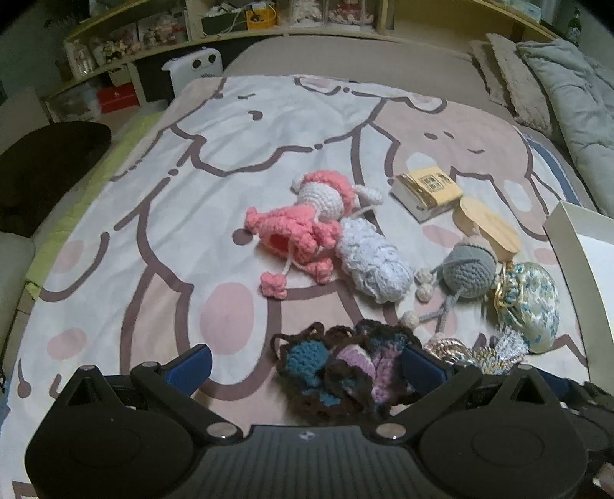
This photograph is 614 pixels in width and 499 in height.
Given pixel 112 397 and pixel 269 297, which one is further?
pixel 269 297

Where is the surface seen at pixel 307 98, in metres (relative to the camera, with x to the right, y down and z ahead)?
(0.002, -0.312, 0.424)

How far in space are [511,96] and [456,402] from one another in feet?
2.82

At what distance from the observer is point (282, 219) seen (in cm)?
22.0

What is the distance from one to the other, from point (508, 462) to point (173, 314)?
23.0cm

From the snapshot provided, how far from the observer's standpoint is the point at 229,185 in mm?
298

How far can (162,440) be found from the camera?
0.05 meters

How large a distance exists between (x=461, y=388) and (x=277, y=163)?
31.6cm

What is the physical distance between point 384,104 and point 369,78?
0.551ft

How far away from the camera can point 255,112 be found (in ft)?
1.30

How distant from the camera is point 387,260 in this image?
8.30 inches

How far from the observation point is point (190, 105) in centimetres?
41.2

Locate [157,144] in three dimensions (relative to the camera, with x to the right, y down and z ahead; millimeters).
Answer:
(-221, -200, 347)

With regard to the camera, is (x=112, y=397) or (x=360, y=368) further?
(x=360, y=368)

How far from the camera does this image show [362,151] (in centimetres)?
34.6

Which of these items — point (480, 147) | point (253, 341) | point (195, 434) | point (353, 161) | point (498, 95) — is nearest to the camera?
point (195, 434)

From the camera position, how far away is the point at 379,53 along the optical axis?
625mm

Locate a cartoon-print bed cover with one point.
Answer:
(191,162)
